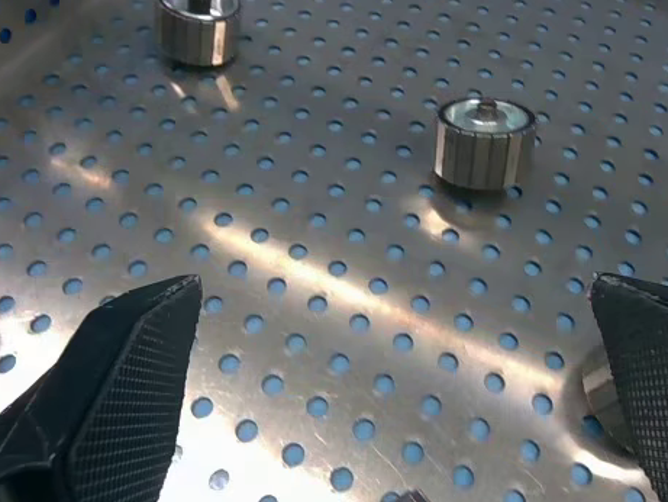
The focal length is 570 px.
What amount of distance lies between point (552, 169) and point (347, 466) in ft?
0.525

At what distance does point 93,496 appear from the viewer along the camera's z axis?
63mm

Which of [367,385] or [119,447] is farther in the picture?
[367,385]

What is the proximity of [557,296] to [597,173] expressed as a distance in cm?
7.2

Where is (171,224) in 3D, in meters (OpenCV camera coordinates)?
(-0.065, -0.011, 0.230)

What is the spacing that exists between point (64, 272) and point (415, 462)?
5.65 inches

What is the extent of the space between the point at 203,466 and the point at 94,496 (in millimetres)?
123

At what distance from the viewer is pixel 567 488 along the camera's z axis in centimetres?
18.0

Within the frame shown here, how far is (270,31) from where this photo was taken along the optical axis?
0.997 ft

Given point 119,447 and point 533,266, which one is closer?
point 119,447

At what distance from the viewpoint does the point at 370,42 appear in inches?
11.92

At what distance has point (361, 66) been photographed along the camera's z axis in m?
0.291

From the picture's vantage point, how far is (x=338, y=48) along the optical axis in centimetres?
29.8

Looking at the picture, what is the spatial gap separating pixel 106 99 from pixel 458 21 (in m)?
0.194

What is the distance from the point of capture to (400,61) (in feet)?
0.968

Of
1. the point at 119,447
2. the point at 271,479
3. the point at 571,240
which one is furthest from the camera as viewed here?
the point at 571,240

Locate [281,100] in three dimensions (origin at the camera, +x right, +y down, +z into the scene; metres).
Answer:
(-0.025, -0.073, 0.275)

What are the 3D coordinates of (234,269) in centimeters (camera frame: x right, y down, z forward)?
(-3.9, 0.7, 22.1)

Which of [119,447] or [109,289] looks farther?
[109,289]

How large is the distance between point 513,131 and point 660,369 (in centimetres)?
15.0

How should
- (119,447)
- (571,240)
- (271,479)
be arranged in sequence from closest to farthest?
(119,447) < (271,479) < (571,240)

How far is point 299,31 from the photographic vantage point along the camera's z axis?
0.305 meters

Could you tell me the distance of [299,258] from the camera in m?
0.224
